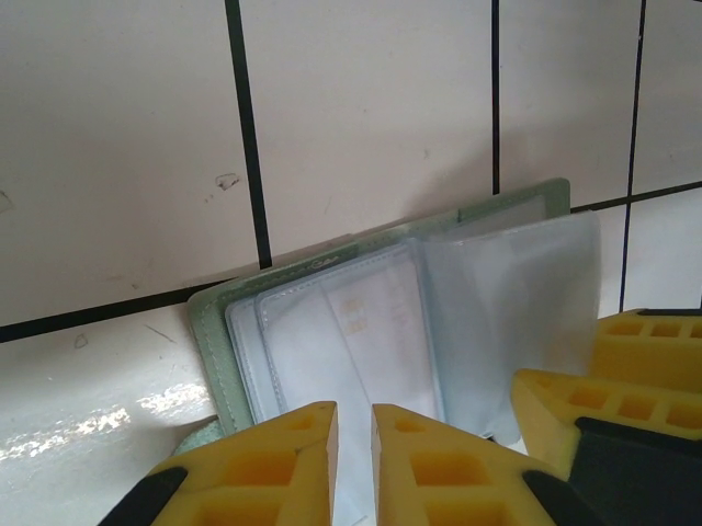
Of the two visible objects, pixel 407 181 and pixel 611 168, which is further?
pixel 611 168

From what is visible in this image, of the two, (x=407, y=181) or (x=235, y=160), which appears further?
(x=407, y=181)

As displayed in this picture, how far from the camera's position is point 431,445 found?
7.1cm

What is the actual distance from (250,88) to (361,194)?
1.86 inches

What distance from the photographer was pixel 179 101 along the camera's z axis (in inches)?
4.43

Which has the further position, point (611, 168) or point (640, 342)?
point (611, 168)

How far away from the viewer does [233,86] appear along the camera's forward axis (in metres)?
0.119

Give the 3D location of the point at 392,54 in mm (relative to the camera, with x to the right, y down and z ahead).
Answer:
(14, -69, 141)

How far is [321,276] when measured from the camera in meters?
0.142

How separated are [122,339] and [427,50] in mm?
132

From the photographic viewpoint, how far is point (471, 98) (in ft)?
0.529

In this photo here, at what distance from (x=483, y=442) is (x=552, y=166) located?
0.509 ft

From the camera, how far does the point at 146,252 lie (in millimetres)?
115

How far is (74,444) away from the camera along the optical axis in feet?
0.374

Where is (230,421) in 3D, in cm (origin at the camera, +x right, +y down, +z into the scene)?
(-3.7, 4.9, 13.5)

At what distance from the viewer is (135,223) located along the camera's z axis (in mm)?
112

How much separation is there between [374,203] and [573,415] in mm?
87

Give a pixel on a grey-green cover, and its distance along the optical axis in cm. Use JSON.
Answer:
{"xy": [211, 330], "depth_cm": 12.7}
